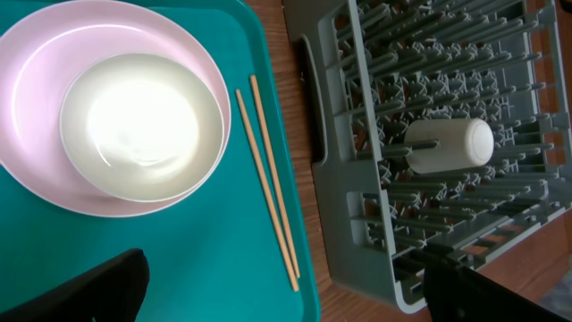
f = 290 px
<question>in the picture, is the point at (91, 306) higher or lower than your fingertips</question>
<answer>In the picture, the point at (91, 306) appears lower than the fingertips.</answer>
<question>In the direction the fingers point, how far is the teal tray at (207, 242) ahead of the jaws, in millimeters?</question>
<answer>Looking down the gripper's axis, the fingertips are behind the teal tray at (207, 242) by 157 millimeters.</answer>
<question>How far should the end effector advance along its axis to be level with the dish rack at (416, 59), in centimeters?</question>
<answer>The approach-axis offset between the TCP and the dish rack at (416, 59) is 30.5 centimeters.</answer>
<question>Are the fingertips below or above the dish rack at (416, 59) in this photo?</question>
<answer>The fingertips appear below the dish rack at (416, 59) in the photo.</answer>
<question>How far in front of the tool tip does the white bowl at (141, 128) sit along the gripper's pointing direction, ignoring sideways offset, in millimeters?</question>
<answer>Only counting the approach direction, the white bowl at (141, 128) is forward of the fingertip plane by 181 millimeters.</answer>
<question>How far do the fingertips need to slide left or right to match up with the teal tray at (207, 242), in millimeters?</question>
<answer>The side offset from the fingertips to the teal tray at (207, 242) works out to 80 millimeters left.</answer>
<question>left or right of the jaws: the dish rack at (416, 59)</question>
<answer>The dish rack at (416, 59) lies to the gripper's right.</answer>
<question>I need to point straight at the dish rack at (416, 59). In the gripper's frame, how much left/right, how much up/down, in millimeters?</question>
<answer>In the gripper's frame, pointing the fingers straight at the dish rack at (416, 59) calls for a shift of 159 millimeters right and 29 millimeters up.</answer>
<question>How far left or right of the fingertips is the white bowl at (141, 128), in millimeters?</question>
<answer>Measured sideways from the fingers, the position of the white bowl at (141, 128) is 133 millimeters left.</answer>
